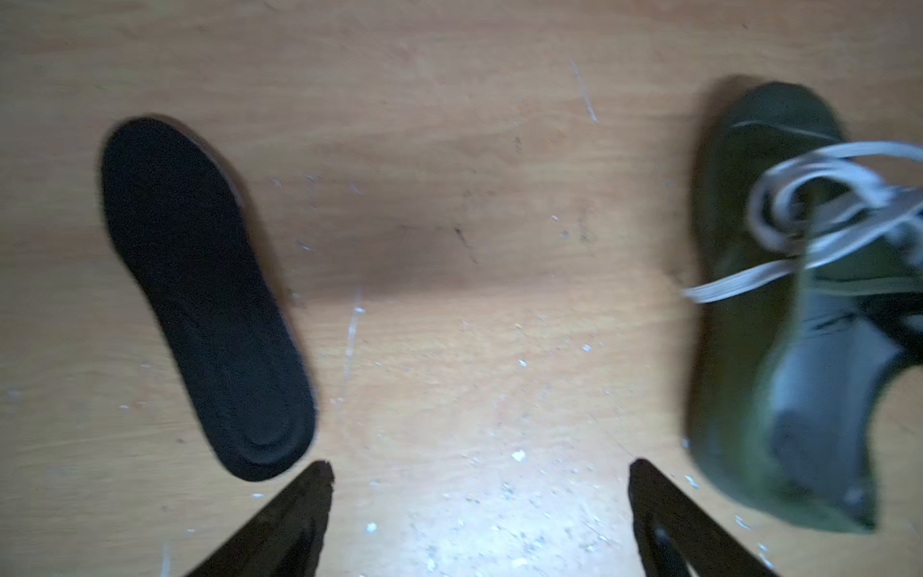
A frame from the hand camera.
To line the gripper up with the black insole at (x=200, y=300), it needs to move 6.8 in to the left.
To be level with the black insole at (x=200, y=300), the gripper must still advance 4.7 in.
